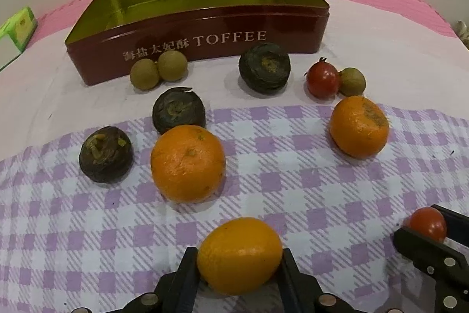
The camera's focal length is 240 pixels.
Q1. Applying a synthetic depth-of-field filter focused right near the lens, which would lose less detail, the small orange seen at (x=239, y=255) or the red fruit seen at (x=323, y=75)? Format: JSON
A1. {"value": "the small orange"}

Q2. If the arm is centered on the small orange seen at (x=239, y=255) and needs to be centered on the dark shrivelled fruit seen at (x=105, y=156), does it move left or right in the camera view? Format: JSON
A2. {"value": "left"}

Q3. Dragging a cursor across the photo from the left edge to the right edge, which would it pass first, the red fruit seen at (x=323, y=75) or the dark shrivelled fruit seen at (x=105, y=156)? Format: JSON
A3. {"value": "the dark shrivelled fruit"}

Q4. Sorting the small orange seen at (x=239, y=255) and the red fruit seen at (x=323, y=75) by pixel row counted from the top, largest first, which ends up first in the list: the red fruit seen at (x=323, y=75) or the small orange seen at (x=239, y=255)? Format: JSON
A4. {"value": "the small orange"}

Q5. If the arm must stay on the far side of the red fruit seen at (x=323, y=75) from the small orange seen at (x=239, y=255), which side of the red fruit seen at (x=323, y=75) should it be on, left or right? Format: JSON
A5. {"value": "right"}

